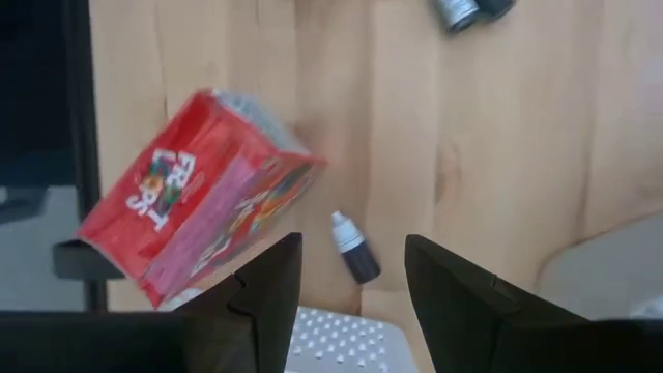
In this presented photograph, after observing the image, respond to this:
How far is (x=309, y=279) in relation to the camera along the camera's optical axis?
0.768 ft

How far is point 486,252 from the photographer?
217 millimetres

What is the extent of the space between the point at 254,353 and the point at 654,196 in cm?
25.5

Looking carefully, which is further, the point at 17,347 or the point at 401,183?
the point at 401,183

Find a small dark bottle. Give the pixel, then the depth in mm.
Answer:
(354, 249), 213 mm

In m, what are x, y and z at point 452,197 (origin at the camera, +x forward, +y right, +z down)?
(0.217, 0.080, 0.006)

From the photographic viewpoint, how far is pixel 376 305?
23.0 cm

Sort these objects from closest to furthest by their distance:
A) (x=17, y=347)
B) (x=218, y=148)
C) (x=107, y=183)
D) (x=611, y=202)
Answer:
(x=17, y=347) < (x=218, y=148) < (x=611, y=202) < (x=107, y=183)

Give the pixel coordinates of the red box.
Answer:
(198, 197)

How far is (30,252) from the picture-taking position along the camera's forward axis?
26.8 centimetres

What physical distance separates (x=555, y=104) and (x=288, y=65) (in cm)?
17.0

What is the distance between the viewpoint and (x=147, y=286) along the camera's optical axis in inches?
4.76

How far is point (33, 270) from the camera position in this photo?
0.269 meters

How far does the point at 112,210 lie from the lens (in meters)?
0.120

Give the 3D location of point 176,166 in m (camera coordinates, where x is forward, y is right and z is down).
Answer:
(0.117, -0.053, -0.008)

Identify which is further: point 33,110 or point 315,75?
point 33,110

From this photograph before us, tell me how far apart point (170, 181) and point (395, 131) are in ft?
0.477

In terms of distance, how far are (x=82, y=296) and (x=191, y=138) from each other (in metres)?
0.246

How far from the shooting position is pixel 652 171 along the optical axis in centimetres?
20.0
